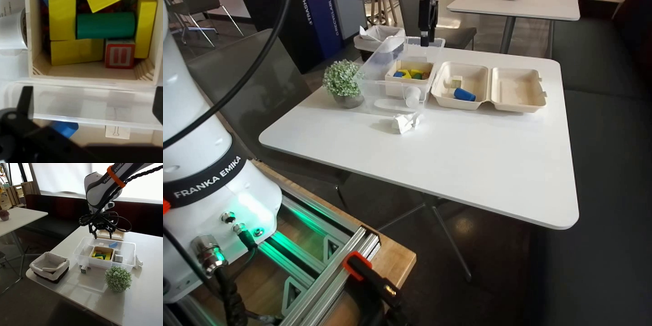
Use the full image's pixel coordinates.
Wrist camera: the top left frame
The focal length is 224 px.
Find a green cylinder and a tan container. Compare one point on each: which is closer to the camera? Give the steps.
Green cylinder: pixel (105, 25), depth ~ 24.1 cm
Tan container: pixel (90, 136), depth ~ 34.4 cm
Depths: 24.1 < 34.4
Closer: green cylinder
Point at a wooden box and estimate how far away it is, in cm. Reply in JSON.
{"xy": [161, 36], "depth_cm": 21.0}
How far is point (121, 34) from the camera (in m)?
0.244
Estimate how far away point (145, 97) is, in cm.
29.9
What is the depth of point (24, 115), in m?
0.122
